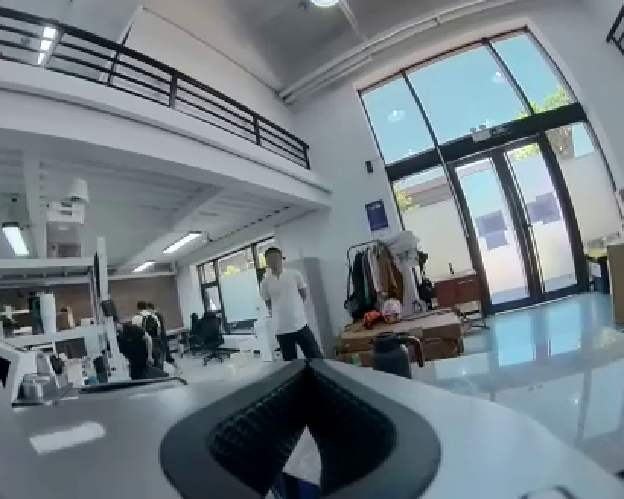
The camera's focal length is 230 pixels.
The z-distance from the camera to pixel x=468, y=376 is 0.65 m.
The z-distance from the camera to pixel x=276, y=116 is 3.55 m.
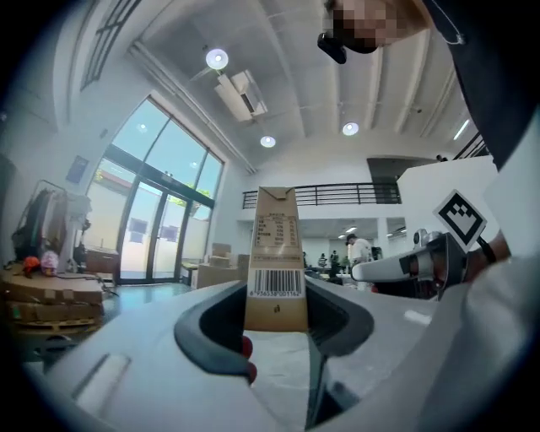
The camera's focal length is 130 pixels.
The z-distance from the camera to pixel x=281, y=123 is 4.10 m.
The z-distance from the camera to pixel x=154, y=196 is 2.31 m.
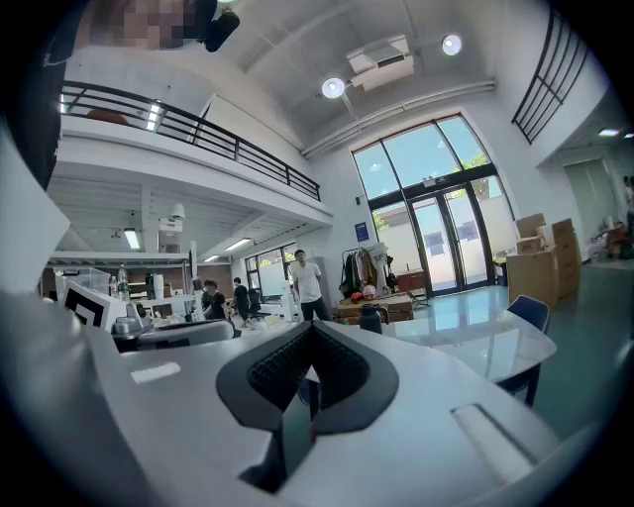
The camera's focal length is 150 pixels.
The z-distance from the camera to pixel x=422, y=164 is 2.85 m.
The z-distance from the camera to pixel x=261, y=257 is 5.58 m.
